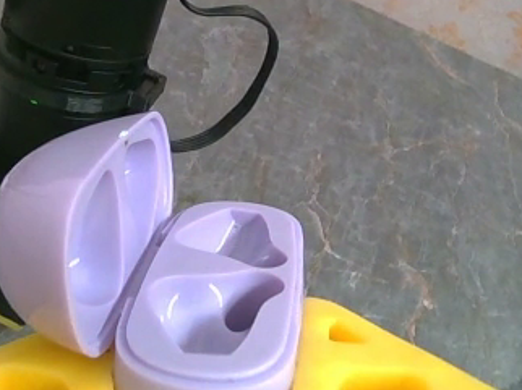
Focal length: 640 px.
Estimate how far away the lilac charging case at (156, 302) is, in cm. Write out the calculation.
True size ≈ 3.3 cm
Edge pixels: (10, 302), (300, 302)
Size in the image = 300 - 10 = 290 px
Depth = focal length * true size / size in the image = 640 * 3.3 / 290 = 7.3 cm
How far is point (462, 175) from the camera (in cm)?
48.4
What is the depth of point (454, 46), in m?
0.694
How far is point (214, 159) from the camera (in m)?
0.434
